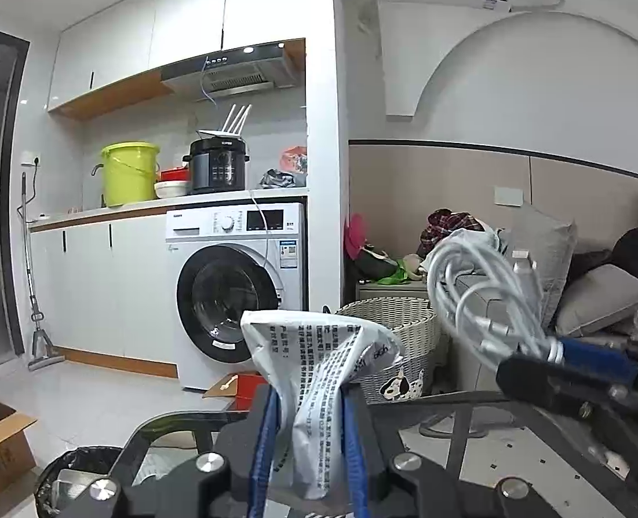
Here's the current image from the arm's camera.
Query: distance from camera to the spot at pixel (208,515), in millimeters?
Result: approx. 57 millimeters
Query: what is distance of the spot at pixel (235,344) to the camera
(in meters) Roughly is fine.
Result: approx. 1.33 meters
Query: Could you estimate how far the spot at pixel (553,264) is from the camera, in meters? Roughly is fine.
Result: approx. 1.08 meters
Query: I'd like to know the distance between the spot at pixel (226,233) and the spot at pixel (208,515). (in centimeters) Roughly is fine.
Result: approx. 136 centimeters
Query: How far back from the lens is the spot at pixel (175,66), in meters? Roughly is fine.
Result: approx. 1.57 meters
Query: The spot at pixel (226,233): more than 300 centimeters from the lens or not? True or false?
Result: false
